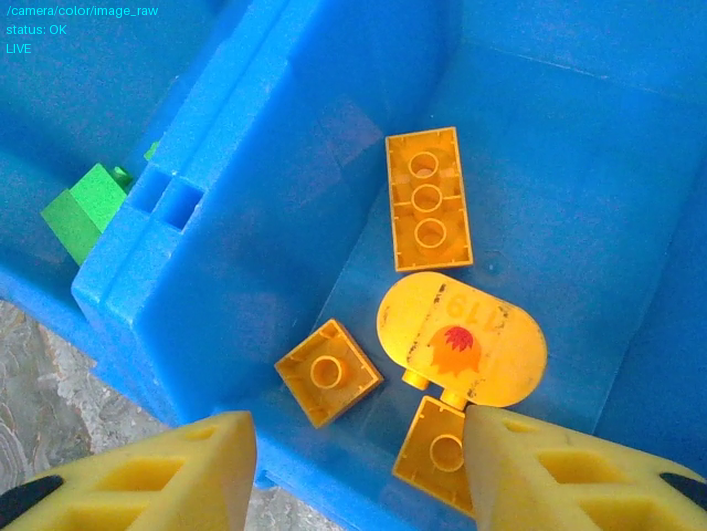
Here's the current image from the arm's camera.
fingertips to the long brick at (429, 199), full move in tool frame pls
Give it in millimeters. To get to the long brick at (429, 199): 32 mm right, 17 mm up and 116 mm forward.
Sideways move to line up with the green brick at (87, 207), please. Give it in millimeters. 120 mm left or so.
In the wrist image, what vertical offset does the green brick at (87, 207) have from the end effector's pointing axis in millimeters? Move 14 mm up.
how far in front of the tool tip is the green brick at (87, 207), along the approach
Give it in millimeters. I'd say 115 mm.
